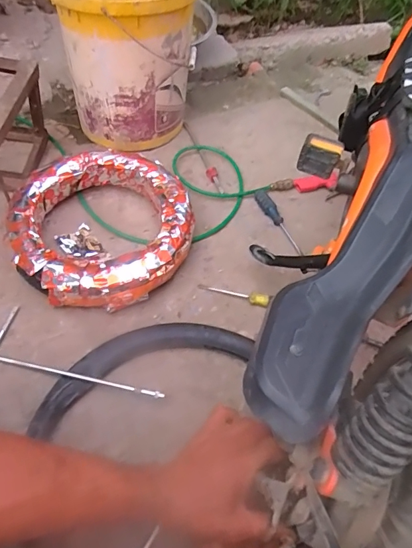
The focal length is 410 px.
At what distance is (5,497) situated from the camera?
0.344 m

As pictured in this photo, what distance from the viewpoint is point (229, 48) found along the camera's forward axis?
4.343 feet

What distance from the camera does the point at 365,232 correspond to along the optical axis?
468 mm

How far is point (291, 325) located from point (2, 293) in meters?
0.550

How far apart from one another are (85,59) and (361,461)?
87.0 cm

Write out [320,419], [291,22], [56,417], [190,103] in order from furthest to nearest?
[291,22], [190,103], [56,417], [320,419]

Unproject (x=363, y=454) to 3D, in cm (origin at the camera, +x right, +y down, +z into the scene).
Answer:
(10.3, 11.9, 29.6)

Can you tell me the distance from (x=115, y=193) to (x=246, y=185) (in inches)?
12.09

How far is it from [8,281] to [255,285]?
1.536 ft

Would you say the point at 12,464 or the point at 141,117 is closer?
the point at 12,464

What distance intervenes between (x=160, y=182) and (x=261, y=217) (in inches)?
9.43

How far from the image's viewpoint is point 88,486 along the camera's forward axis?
1.286 feet

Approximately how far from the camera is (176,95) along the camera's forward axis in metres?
0.927

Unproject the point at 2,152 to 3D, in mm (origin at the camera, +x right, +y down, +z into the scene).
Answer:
(-501, -299, 945)

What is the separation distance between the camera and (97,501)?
1.288 ft

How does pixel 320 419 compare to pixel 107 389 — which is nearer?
pixel 320 419

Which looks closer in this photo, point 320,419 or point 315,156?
point 320,419

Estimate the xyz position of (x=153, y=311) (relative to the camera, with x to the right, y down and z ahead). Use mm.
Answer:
(-97, 67, 747)

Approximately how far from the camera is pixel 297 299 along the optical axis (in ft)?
1.457

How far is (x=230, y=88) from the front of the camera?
120.2 cm

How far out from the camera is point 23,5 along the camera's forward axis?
1.373 m

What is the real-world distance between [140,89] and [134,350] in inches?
21.69

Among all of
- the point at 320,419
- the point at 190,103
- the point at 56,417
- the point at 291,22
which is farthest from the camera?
the point at 291,22
